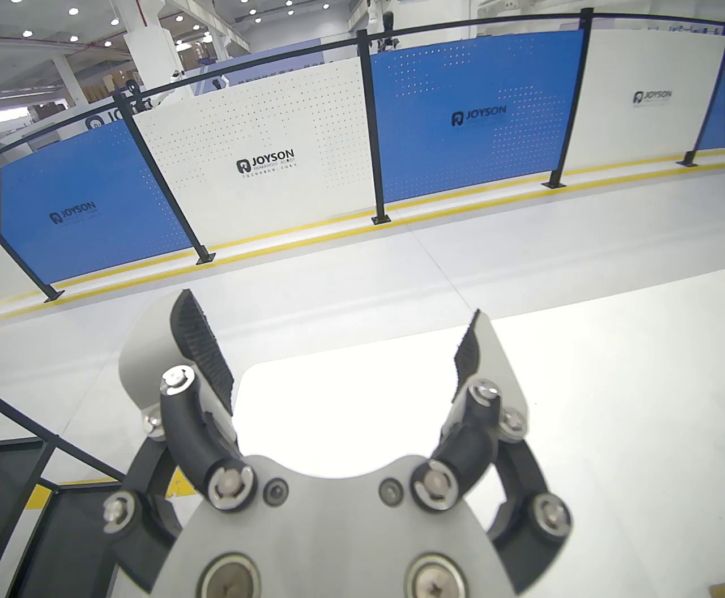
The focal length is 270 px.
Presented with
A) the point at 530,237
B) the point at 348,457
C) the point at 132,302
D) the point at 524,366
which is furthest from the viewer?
the point at 132,302

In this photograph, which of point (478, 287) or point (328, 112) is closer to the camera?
point (478, 287)

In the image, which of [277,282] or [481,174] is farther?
[481,174]

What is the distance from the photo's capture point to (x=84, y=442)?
1119 mm

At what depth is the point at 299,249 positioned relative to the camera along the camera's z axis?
6.472 ft

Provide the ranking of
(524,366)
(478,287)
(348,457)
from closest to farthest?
1. (348,457)
2. (524,366)
3. (478,287)

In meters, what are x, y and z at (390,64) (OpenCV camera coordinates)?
(0.279, -1.403, 1.528)

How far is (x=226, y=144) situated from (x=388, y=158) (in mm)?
1070

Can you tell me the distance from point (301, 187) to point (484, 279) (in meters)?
1.357

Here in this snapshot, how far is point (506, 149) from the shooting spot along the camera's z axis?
1.920m

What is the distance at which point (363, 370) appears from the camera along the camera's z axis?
435 mm

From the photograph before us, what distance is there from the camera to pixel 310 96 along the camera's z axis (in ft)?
5.190

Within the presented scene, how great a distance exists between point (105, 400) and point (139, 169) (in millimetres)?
1443

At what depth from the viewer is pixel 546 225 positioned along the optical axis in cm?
169.4

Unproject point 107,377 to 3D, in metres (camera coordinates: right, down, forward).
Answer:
(-1.267, 0.406, 1.389)

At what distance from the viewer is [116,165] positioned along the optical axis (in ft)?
5.491

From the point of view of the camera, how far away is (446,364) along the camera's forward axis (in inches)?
16.33

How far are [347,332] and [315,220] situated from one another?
1.110 meters

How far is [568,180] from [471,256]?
1.321 meters

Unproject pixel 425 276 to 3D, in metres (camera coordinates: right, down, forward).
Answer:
(0.464, -0.146, 1.532)

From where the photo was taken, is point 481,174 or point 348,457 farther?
point 481,174

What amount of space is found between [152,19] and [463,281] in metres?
5.413

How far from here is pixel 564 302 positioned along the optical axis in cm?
122.1
